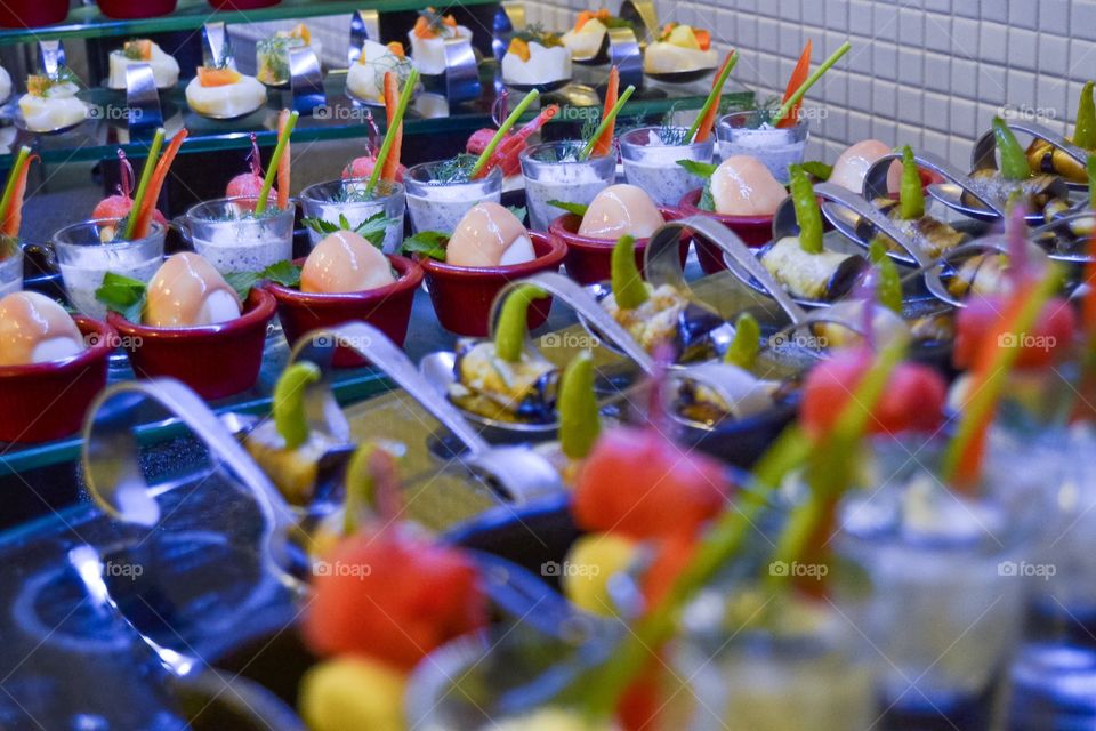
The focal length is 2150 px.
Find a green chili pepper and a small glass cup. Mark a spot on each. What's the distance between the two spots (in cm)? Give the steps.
Green chili pepper: pixel (578, 408), depth ≈ 72.3 cm
Small glass cup: pixel (103, 259), depth ≈ 98.9 cm
Difference in the image plane ≈ 22.4 cm
Depth difference = 98.9 - 72.3 = 26.6 cm
Distance = √(difference in the image plane² + depth difference²) = √(22.4² + 26.6²) = 34.8 cm
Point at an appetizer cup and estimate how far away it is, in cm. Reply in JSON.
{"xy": [202, 350], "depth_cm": 91.3}
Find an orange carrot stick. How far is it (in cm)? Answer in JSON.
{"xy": [156, 186], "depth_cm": 102.4}
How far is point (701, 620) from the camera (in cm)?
58.1
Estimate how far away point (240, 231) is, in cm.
103.1
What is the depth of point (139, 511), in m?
0.752
